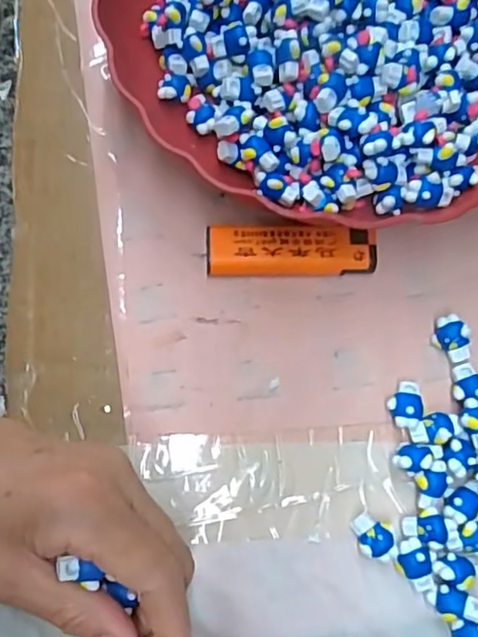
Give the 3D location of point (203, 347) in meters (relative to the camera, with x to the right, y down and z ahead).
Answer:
(-0.018, 0.015, 0.293)

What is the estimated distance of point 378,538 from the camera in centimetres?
26.8

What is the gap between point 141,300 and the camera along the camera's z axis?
11.69 inches

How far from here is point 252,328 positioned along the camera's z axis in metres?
0.297

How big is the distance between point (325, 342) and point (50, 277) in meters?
0.139

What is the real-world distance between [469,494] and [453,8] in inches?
9.49

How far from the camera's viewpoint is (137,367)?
287 mm

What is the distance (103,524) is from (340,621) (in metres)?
0.126

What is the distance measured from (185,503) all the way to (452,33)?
0.889ft

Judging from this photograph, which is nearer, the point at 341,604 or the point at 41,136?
the point at 341,604

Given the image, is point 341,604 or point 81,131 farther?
point 81,131

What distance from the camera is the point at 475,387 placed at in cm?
29.3

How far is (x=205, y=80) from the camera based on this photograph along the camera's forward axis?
320 mm

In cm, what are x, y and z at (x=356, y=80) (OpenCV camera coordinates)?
(5.4, -11.2, 30.7)

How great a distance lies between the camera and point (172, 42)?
317mm

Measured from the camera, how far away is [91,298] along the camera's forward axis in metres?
0.295

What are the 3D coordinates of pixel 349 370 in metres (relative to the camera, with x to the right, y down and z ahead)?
(0.051, 0.026, 0.299)

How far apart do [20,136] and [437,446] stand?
257mm

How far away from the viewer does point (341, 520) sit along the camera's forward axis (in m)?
0.277

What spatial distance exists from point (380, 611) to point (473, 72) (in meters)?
0.256
